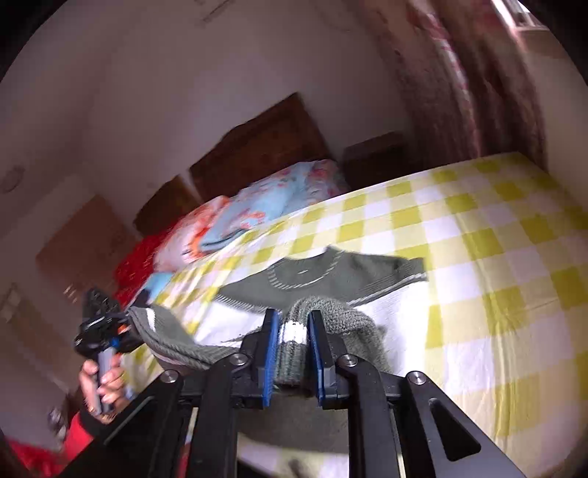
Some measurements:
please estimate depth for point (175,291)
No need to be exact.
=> about 28 inches
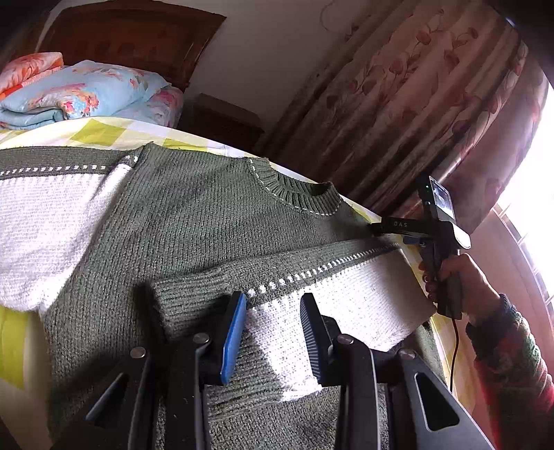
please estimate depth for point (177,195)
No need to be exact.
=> about 6 inches
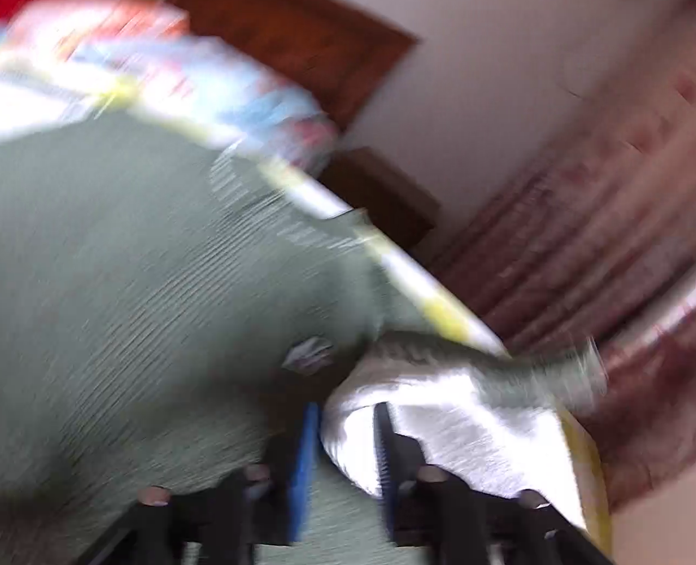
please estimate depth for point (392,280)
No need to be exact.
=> about 10 inches
